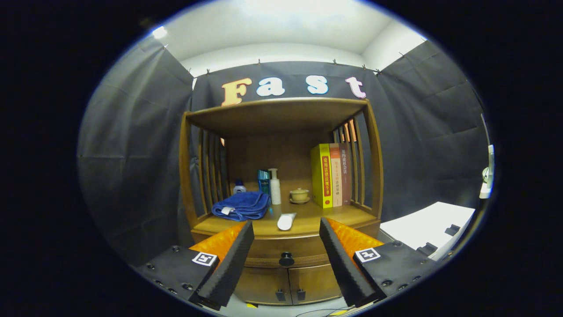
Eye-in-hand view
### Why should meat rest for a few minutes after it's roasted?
Resting helps the meat hold on to its juices, so less runs out when you cut it.

### What's the distance to the white pump bottle seen at <274, 187> from the camera position? Tell me briefly.
Looks like 25.2 inches.

### Can you tell me which is farther away, the point seen at <286, 259> or the small blue-capped bottle seen at <239, 187>? Tell me briefly.
The small blue-capped bottle is deeper.

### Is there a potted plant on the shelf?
No, there isn't.

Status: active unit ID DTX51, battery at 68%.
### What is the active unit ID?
DTX51

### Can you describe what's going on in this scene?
A two-jawed gripper is pointed at a brown wooden cabinet with an open shelf holding a towel, bottles, a small pot-like container and some books. Dark cloth hangs around the cabinet, and big colourful letters are fixed above it.

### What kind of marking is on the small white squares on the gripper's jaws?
Each square has a black, blocky pattern like a printed tracking marker.

